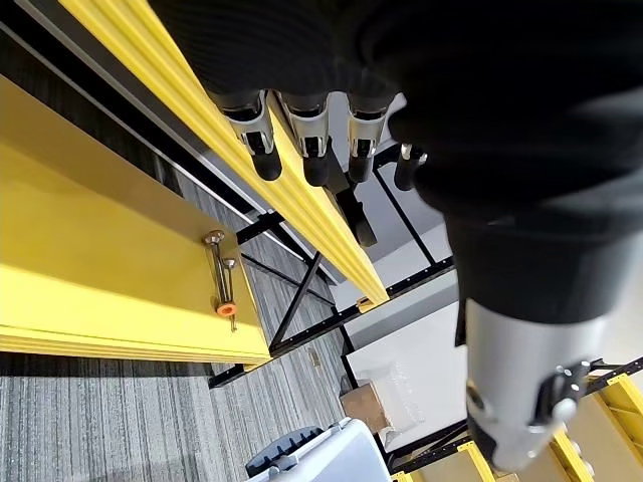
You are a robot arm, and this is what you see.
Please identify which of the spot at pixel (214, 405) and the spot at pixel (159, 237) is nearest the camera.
The spot at pixel (159, 237).
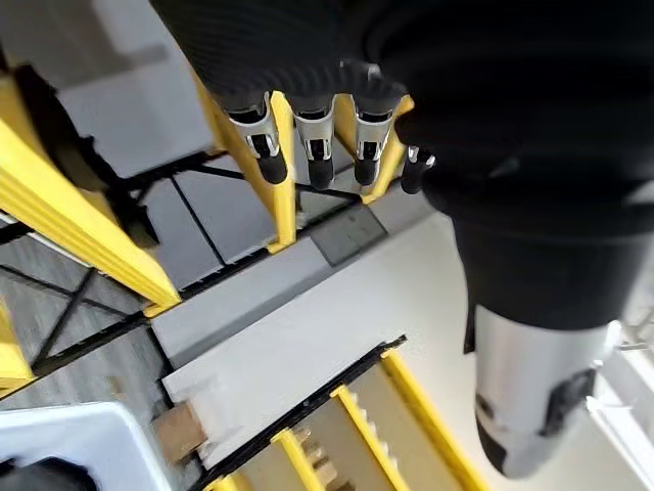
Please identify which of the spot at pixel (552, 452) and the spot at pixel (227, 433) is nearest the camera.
The spot at pixel (552, 452).
